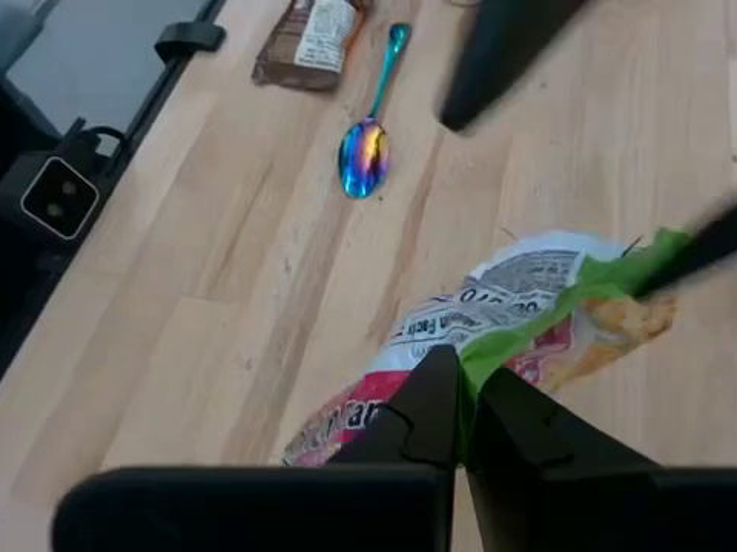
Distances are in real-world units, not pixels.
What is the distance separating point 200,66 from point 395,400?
1.412 feet

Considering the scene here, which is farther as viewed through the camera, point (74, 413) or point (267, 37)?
point (267, 37)

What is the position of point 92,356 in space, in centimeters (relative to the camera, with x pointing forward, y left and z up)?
(31.8, 16.9, -5.0)

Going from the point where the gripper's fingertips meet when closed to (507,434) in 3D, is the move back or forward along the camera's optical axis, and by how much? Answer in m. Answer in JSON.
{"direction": "back", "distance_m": 0.041}

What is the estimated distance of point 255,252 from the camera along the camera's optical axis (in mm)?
332

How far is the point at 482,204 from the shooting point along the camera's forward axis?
317 mm

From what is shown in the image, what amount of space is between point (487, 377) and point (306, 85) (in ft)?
1.18

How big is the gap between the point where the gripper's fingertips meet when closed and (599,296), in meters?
0.04

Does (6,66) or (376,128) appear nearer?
(376,128)

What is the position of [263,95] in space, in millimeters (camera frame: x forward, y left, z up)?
(400, 82, 143)

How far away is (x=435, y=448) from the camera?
61mm

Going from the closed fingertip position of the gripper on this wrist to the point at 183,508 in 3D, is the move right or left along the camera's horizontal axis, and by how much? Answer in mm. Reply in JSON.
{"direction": "left", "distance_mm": 32}

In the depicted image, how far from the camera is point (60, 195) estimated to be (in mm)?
339

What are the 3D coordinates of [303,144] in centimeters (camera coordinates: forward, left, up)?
(36.9, 4.7, 9.6)

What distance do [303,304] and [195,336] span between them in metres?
0.07

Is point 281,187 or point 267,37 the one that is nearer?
point 281,187

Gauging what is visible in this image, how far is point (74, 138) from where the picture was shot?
36.0cm

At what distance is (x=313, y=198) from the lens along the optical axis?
344 millimetres

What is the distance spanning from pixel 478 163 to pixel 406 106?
7.6cm

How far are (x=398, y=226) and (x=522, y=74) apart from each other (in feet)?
0.71

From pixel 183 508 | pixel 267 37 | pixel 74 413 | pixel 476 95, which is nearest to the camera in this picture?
pixel 183 508

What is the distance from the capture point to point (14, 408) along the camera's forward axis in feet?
1.02

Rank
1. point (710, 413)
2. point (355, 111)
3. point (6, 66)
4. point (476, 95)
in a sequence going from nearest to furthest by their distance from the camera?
point (476, 95)
point (710, 413)
point (355, 111)
point (6, 66)

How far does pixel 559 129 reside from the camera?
0.33 m

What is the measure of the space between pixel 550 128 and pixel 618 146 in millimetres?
46

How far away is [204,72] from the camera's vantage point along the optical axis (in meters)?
0.43

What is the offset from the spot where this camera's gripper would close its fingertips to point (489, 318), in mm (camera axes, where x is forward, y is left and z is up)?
(8, -10, 9)
